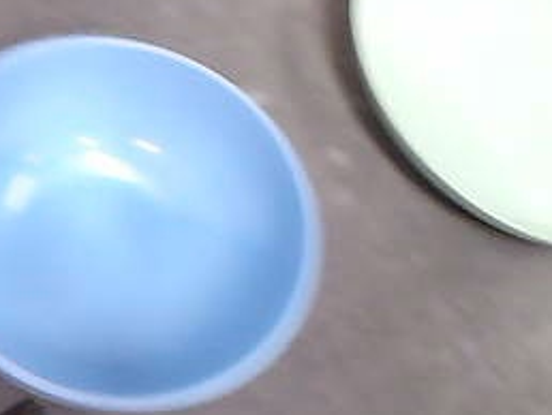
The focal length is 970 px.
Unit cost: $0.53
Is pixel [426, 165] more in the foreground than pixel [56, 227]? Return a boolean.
False
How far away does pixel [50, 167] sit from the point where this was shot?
About 37.2 cm.
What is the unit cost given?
$0.53
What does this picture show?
A shiny blue bowl sits on a brownish-grey surface, with part of a pale, round, plate-like object at the upper right.
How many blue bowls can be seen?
Just one
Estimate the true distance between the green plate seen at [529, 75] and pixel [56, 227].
It's about 26.5 cm.
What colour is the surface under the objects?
The surface is a brownish grey.
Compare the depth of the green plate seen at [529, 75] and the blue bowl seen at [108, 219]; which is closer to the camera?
Looks like the blue bowl.
